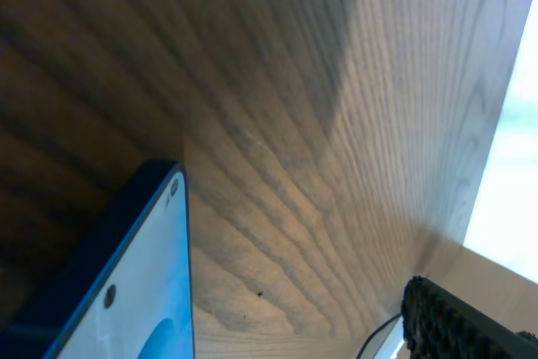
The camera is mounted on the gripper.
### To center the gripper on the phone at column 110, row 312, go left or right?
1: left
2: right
1

